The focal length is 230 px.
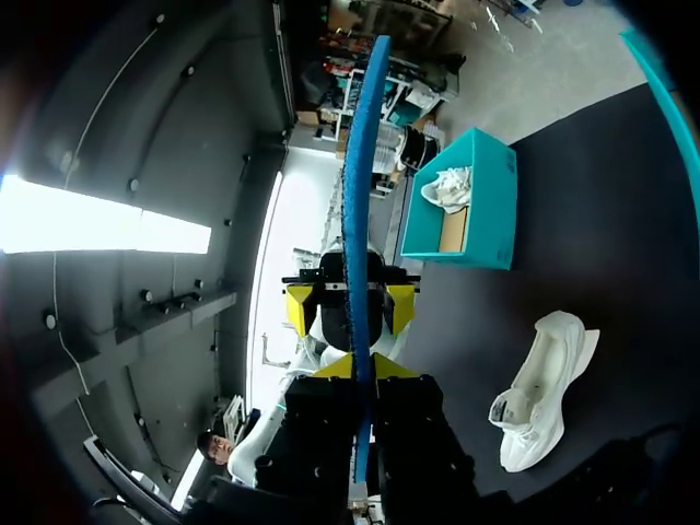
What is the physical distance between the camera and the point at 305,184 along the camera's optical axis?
4607 mm

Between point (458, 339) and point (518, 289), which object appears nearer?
point (518, 289)

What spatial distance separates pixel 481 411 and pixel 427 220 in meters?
0.615

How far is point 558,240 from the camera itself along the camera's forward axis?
0.309 metres

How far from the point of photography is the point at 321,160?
15.183 ft

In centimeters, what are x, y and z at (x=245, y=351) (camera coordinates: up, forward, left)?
(-189.1, 454.0, 275.5)

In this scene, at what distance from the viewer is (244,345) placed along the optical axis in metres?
4.537

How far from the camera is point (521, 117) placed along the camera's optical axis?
46.73 inches

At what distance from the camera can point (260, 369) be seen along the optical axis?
4592 millimetres

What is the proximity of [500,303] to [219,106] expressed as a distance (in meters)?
4.105

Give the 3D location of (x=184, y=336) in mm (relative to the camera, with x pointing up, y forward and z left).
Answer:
(-1178, 2995, 3187)

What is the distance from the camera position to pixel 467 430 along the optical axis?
0.415m

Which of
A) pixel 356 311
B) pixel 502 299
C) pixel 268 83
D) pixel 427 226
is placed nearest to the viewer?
pixel 356 311

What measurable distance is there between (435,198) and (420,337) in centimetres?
48.4

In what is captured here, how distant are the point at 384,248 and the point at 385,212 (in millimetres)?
322

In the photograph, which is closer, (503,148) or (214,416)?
(503,148)

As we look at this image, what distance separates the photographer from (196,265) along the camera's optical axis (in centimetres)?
320.6
